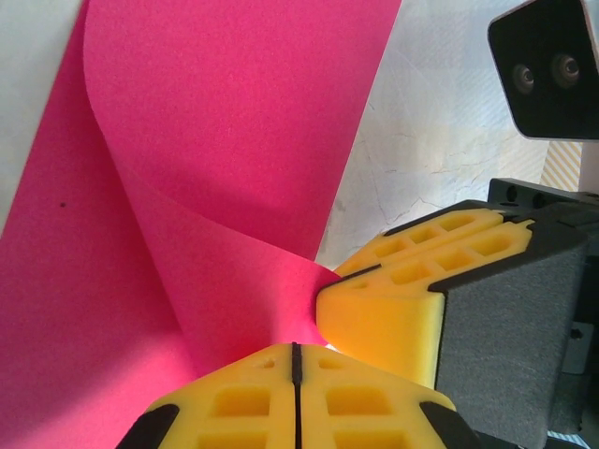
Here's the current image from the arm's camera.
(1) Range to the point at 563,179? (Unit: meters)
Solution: 0.519
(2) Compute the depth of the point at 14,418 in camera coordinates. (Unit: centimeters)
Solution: 7.5
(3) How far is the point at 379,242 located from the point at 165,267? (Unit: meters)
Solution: 0.074
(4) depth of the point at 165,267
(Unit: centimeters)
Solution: 8.5
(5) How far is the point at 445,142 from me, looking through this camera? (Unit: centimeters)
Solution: 21.4
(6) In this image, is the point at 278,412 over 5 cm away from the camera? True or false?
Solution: True
